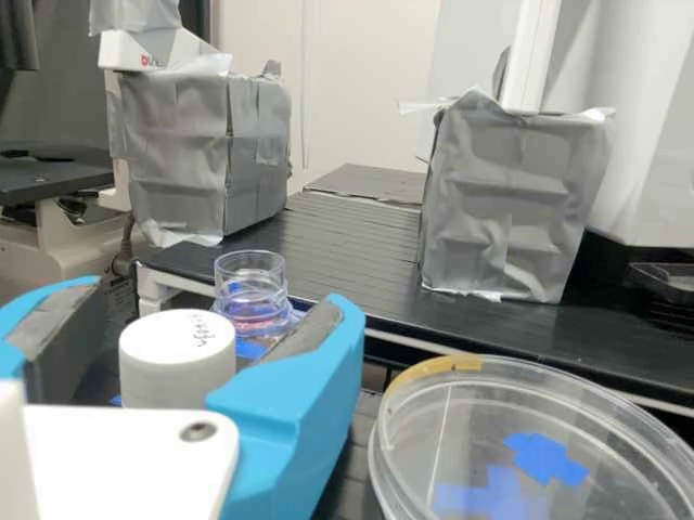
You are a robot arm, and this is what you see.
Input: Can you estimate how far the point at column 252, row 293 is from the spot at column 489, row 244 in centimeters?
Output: 15.4 cm
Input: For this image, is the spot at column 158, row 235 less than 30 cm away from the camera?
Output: Nope
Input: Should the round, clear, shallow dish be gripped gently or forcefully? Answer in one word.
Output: Gently
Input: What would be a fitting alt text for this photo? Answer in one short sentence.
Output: A blue-jawed gripper reaches toward a white lid and clear containers on a dark lab-style work surface.
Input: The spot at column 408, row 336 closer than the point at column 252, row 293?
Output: Nope
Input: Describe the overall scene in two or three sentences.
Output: A gripper with bright blue jaws is near a white round cap with handwriting on it, with a clear cylindrical container just behind. A large clear round dish sits at the lower right, with blue patches visible through it. In the background, two boxy shapes covered in grey material stand on a dark slatted surface among white equipment.
